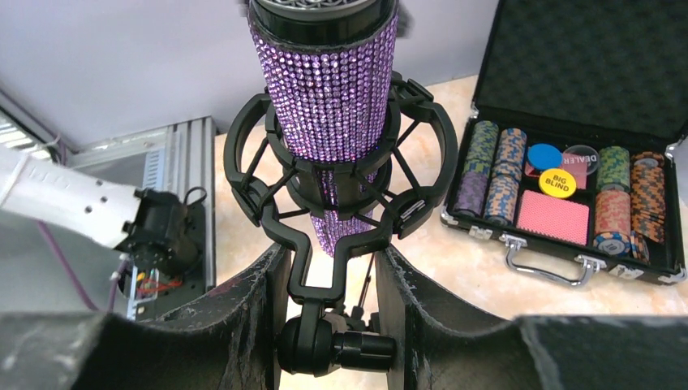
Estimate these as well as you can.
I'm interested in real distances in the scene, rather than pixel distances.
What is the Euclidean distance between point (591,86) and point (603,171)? 0.126 metres
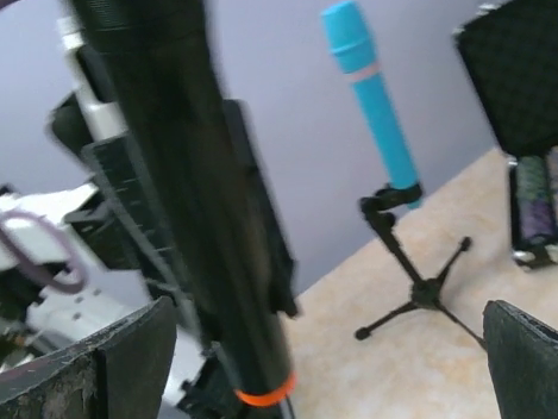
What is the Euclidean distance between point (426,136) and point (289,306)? 0.735 metres
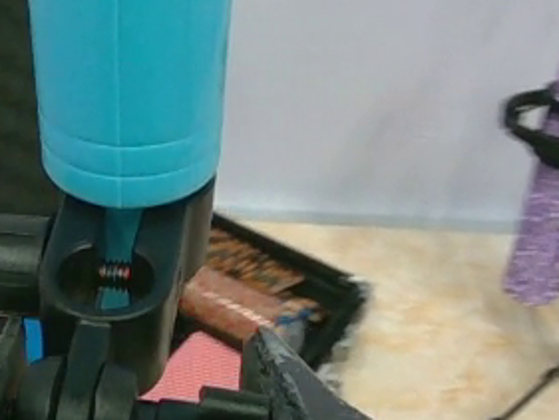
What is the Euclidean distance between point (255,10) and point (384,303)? 0.241 metres
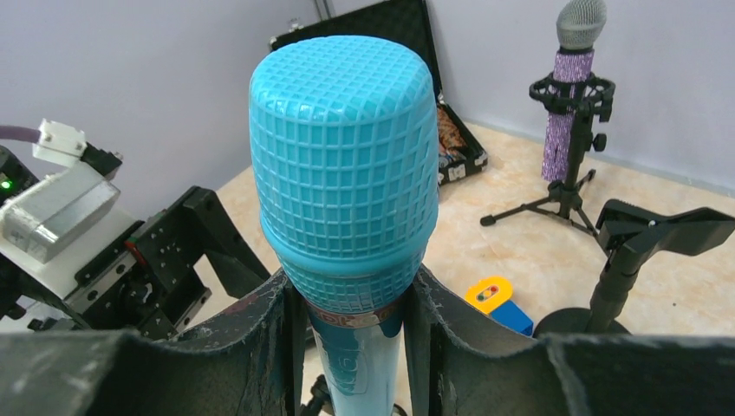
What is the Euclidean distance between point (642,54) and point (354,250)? 0.611 metres
